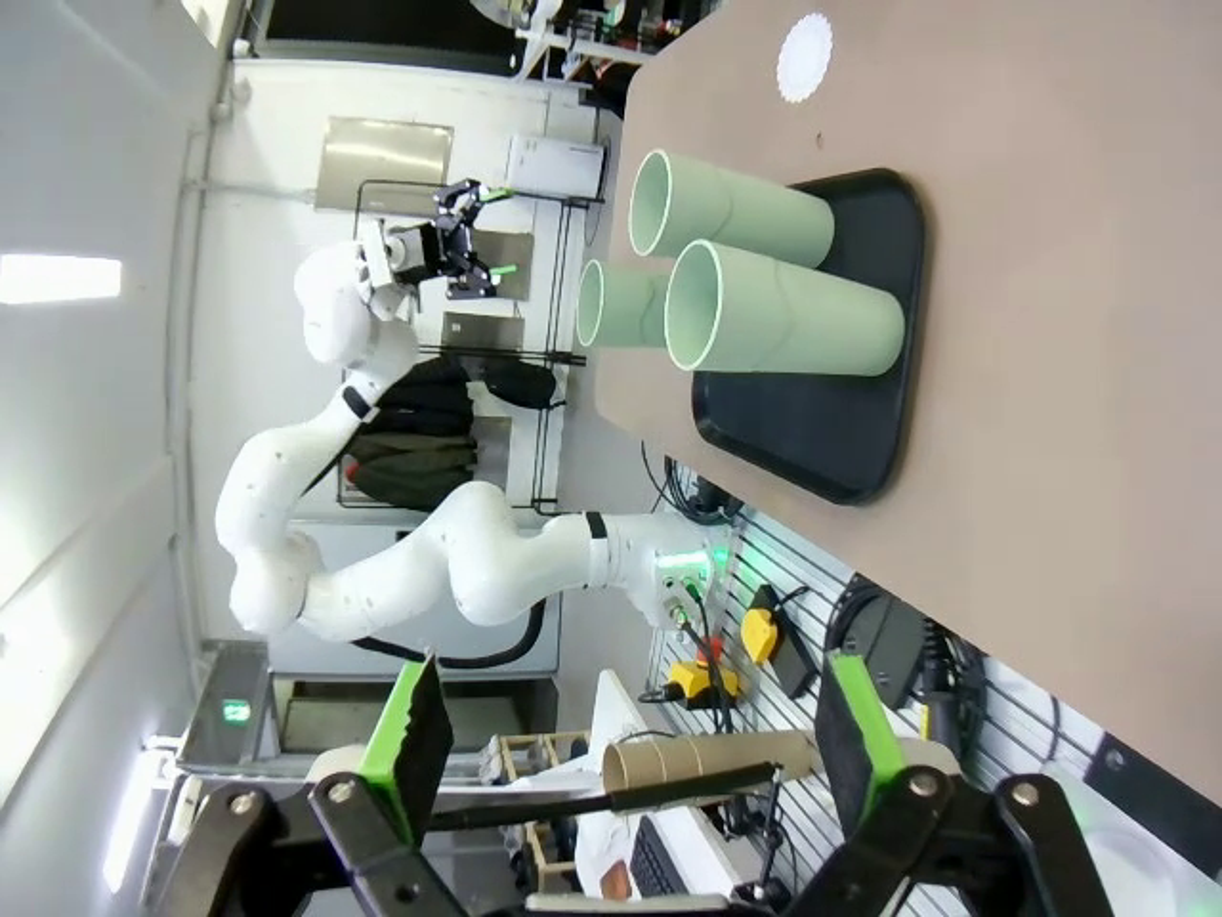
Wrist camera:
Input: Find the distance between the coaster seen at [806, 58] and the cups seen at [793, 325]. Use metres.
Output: The actual distance between the coaster seen at [806, 58] and the cups seen at [793, 325] is close to 0.342 m.
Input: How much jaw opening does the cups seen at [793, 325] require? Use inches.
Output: The width across the cups seen at [793, 325] works out to 3.0 in.
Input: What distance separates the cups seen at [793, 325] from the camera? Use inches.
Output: The camera sees the cups seen at [793, 325] at a depth of 17.0 in.
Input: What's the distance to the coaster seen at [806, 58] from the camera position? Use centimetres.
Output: From the viewpoint of this photo, the coaster seen at [806, 58] is 56.6 cm away.
